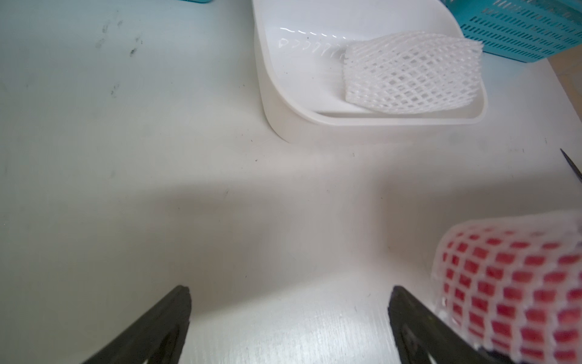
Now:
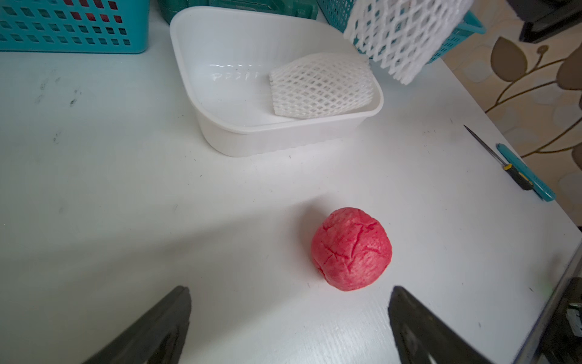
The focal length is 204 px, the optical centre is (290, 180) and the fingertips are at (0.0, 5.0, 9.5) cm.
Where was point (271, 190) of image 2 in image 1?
[328, 191]
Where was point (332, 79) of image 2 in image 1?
[430, 70]
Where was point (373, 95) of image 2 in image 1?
[474, 98]
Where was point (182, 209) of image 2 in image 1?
[232, 195]
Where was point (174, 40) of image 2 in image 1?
out of view
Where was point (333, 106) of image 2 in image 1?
[421, 104]
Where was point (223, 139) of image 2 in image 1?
[285, 121]
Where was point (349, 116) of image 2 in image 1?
[440, 122]
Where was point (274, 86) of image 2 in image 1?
[355, 67]
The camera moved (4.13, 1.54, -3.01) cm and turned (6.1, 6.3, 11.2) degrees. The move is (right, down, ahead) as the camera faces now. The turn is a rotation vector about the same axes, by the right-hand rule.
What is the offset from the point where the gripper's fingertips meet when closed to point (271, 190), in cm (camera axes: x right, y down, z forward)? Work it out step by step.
Match in image 1: (328, 191)
Lens distortion: small
Without the rotation = (328, 191) rotated by (-6.1, -6.3, -11.2) degrees = (309, 207)
Shift in x = 309 − 271 = 38 px
Pixels from centre = 309 − 290 = 19 px
Depth = (focal length × move right − pixels from centre × move ahead) ÷ shift = (204 × 4.13 − 19 × (-3.01)) ÷ 38 = (842.52 − (-57.19)) ÷ 38 = 899.71 ÷ 38 = 23.7 cm
Right of the camera = (x − centre x) × depth ÷ focal length = (271 − 290) × 23.7 ÷ 204 = -2.2 cm
Down from the camera = (y − centre y) × depth ÷ focal length = (190 − 180) × 23.7 ÷ 204 = 1.2 cm
From the fingertips = (right, down, depth) − fingertips = (-2.2, 1.2, 23.7) − (0.0, 5.0, 9.5) = (-2.2, -3.8, 14.2) cm
Between the fingers? no
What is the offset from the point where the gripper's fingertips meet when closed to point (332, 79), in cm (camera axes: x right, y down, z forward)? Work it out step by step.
Match in image 1: (430, 70)
Lens distortion: small
Without the rotation = (430, 70) rotated by (-6.1, -6.3, -11.2) degrees = (374, 82)
Shift in x = 374 − 332 = 42 px
Pixels from centre = 374 − 290 = 84 px
Depth = (focal length × move right − pixels from centre × move ahead) ÷ shift = (204 × 4.13 − 84 × (-3.01)) ÷ 42 = (842.52 − (-252.84)) ÷ 42 = 1095.36 ÷ 42 = 26.1 cm
Right of the camera ≈ 5.4 cm
Down from the camera ≈ -12.1 cm
From the fingertips = (right, down, depth) − fingertips = (5.4, -12.1, 26.1) − (0.0, 5.0, 9.5) = (5.4, -17.1, 16.6) cm
Between the fingers? no
